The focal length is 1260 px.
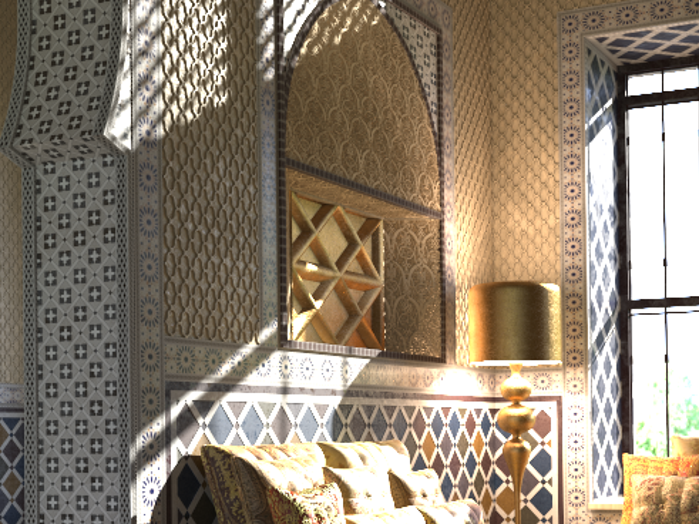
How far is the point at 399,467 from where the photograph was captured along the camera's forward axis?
28.0 ft

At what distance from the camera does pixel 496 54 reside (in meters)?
11.2

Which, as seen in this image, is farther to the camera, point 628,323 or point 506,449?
point 628,323

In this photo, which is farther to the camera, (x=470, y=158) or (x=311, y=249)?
(x=470, y=158)

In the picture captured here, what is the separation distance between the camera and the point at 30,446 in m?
6.77

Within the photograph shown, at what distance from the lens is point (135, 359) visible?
21.7ft

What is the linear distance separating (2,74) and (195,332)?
23.2ft

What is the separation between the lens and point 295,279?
8.60 m

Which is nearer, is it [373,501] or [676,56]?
[373,501]

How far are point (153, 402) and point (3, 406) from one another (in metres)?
6.60

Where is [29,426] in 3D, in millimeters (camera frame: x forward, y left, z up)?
(6789, 1707, -881)

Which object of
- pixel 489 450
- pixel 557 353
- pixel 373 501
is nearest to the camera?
pixel 373 501

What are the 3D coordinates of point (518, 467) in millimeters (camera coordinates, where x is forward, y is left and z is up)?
(9824, -1340, -1622)

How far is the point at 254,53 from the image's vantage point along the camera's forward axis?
7867mm

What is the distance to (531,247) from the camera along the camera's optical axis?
10.9 m

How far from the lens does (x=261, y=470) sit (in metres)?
6.82

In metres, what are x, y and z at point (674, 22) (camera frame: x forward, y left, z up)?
(10.52, -2.67, 1.96)

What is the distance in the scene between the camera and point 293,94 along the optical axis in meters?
8.23

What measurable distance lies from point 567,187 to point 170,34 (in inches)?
183

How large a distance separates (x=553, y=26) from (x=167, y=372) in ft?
18.5

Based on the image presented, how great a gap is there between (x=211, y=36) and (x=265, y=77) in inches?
22.5

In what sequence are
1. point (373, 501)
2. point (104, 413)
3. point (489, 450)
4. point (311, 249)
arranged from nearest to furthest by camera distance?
point (104, 413)
point (373, 501)
point (311, 249)
point (489, 450)

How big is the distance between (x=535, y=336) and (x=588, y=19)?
9.61 ft
